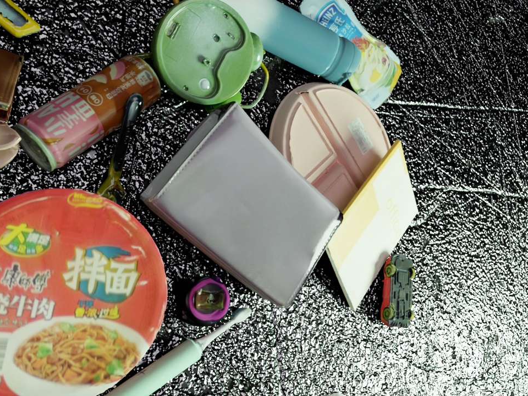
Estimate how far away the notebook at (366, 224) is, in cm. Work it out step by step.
Endpoints: (399, 141), (352, 309)
Actual size: about 24.7 cm
Size in pixels = sqrt((399 - 352)^2 + (309 - 141)^2) = 174 px
Focal length: about 500 px
Depth = focal length * actual size / size in pixels = 500 * 24.7 / 174 = 71.0 cm
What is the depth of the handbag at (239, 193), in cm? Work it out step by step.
Endpoints: (178, 151), (316, 263)
Actual size: about 20.5 cm
Size in pixels = sqrt((316 - 178)^2 + (263 - 151)^2) = 178 px
Depth = focal length * actual size / size in pixels = 500 * 20.5 / 178 = 57.6 cm
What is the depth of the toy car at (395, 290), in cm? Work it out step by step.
Endpoints: (398, 253), (396, 326)
Actual size: about 10.7 cm
Size in pixels = sqrt((398 - 396)^2 + (326 - 253)^2) = 73 px
Depth = focal length * actual size / size in pixels = 500 * 10.7 / 73 = 73.3 cm
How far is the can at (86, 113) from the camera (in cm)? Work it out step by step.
Endpoints: (25, 152), (155, 73)
Actual size: about 15.8 cm
Size in pixels = sqrt((155 - 25)^2 + (152 - 73)^2) = 152 px
Depth = focal length * actual size / size in pixels = 500 * 15.8 / 152 = 52.0 cm
